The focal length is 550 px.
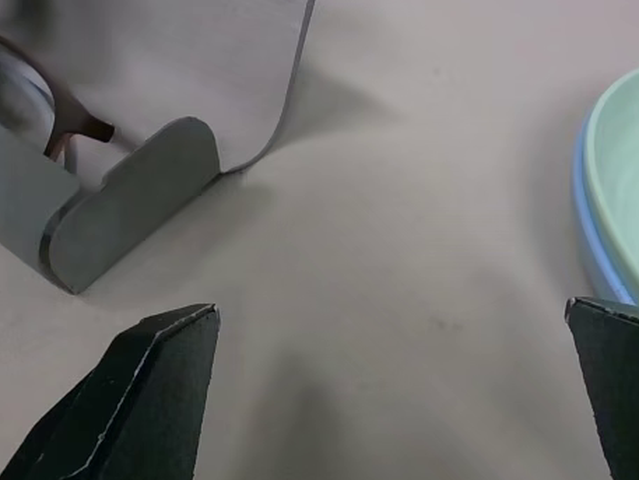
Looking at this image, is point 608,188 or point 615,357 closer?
point 615,357

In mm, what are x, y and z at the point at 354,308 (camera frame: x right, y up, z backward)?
(9, -18, -145)

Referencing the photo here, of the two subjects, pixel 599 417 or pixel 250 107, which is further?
pixel 250 107

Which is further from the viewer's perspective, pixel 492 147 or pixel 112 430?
pixel 492 147

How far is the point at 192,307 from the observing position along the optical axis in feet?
0.333

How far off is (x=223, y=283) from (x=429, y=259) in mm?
59

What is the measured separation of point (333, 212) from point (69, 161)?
7.8 cm

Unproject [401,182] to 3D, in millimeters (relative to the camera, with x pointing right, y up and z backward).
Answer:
(26, 18, -176)

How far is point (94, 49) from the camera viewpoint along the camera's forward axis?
0.182m

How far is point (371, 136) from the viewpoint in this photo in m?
0.188

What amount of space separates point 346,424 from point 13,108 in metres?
0.132

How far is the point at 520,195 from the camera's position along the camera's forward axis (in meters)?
0.177

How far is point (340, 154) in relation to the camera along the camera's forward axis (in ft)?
0.593

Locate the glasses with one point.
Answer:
(23, 104)

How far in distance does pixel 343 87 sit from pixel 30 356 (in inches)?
5.27

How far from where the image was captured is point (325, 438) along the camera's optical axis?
122 millimetres

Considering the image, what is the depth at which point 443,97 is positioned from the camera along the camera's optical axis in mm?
205

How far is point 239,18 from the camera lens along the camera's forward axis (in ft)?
0.527
